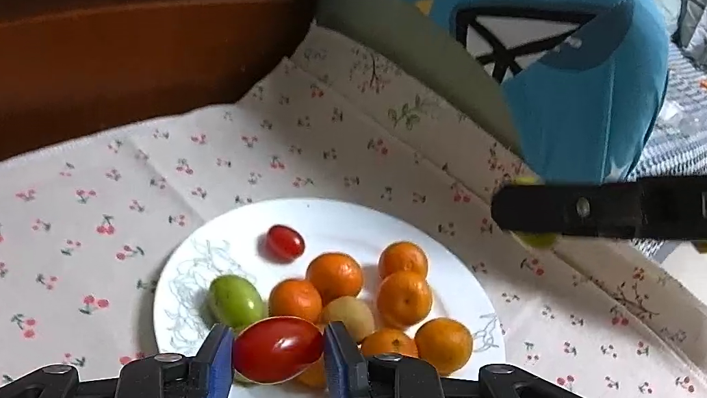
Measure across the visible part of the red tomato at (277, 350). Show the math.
Real size ≈ 1.9 cm
Opposite edges: (277, 316), (277, 382)
Size in the image = 382 − 316 = 66 px
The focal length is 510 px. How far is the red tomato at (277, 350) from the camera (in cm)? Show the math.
Distance = focal length × real size / size in the image = 510 × 1.9 / 66 = 14.7 cm
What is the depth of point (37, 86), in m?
0.369
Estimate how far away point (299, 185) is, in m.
0.399
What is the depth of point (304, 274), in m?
0.297
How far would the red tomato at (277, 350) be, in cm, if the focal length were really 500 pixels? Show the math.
Distance = focal length × real size / size in the image = 500 × 1.9 / 66 = 14.4 cm
